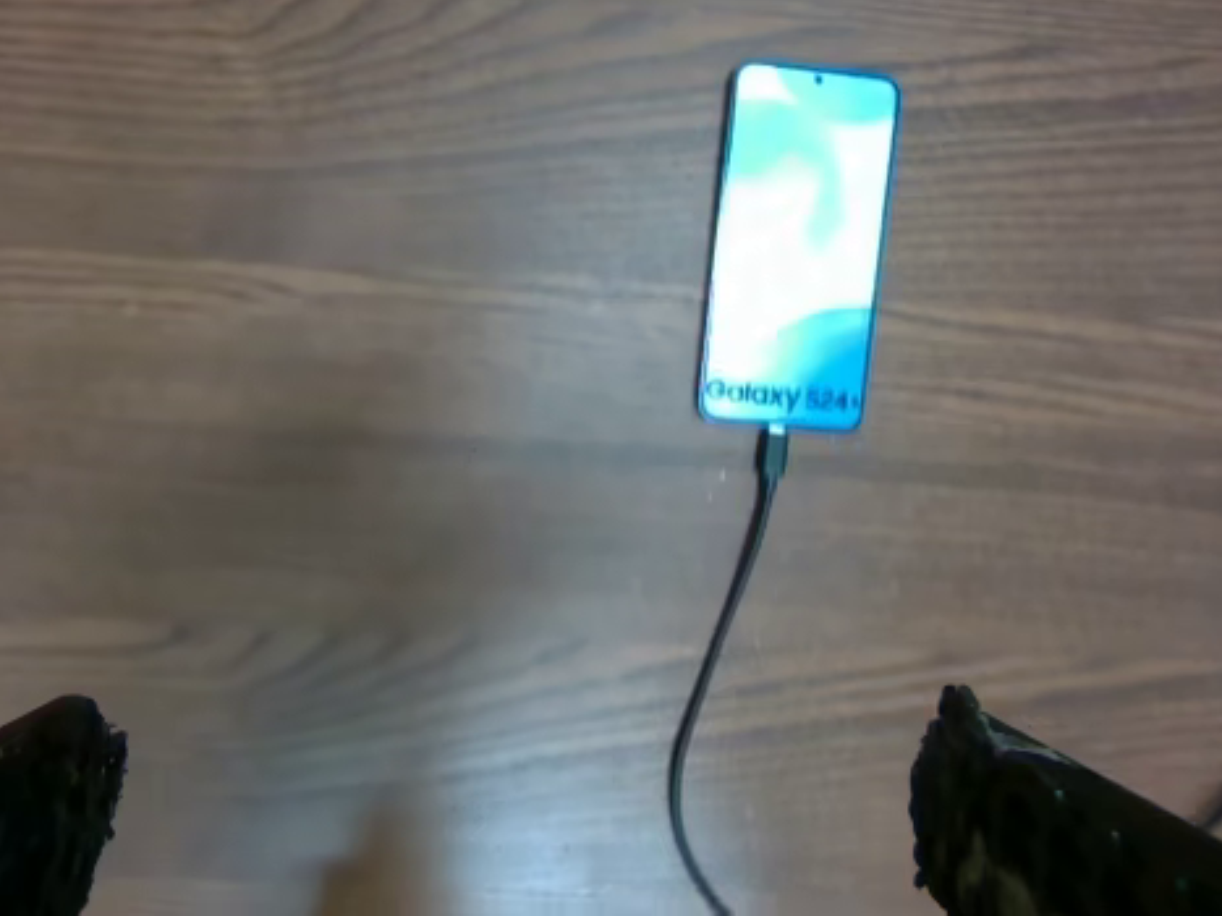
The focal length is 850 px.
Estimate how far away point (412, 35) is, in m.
0.368
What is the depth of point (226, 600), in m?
0.382
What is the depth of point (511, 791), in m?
0.396
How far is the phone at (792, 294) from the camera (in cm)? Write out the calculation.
True size ≈ 15.6 cm
Endpoints: (777, 425), (818, 68)
Apparent size = √((818 − 777)² + (425 − 68)²) = 359 px
Depth = focal length × true size ÷ apparent size = 850 × 15.6 ÷ 359 = 36.9 cm
